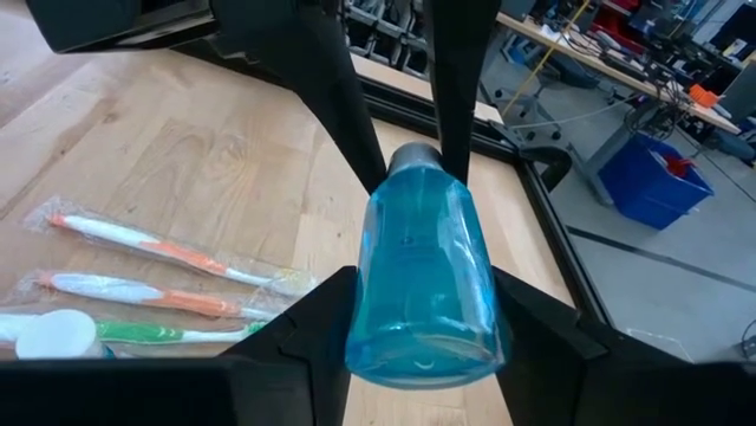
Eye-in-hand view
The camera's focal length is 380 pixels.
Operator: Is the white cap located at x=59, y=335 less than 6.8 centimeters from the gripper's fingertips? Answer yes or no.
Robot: No.
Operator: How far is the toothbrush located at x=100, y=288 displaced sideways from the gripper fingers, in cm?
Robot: Left: 18.3 centimeters.
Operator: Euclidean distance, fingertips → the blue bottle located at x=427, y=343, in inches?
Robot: About 1.4 inches.
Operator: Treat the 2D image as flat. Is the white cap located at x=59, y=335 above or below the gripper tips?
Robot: Below.
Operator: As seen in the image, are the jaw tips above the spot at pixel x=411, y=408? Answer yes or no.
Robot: Yes.
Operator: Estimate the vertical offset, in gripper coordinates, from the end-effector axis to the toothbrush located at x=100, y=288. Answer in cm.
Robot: Down: 6.8 centimeters.
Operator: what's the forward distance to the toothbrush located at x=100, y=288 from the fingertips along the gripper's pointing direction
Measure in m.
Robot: About 0.107 meters.
